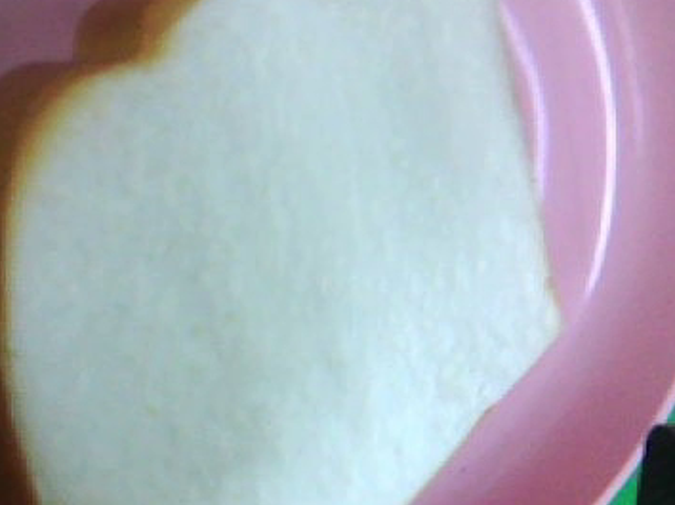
Which is farther away in this picture, point x=653, y=494 or point x=506, y=504? point x=506, y=504
Report the point-to-point distance between point x=653, y=494 and point x=609, y=372. [centimeters] Just the number. 11.3
I need to know which is nearer the camera, point x=33, y=12 or point x=498, y=444. point x=33, y=12
distance from camera to point x=626, y=246? [centimeters] Just the number. 22.4
Between point x=609, y=372 and point x=632, y=494, which is nearer the lens? point x=609, y=372
What distance separates point x=632, y=494 from point x=498, y=444? [centimeters] Just the number. 6.2
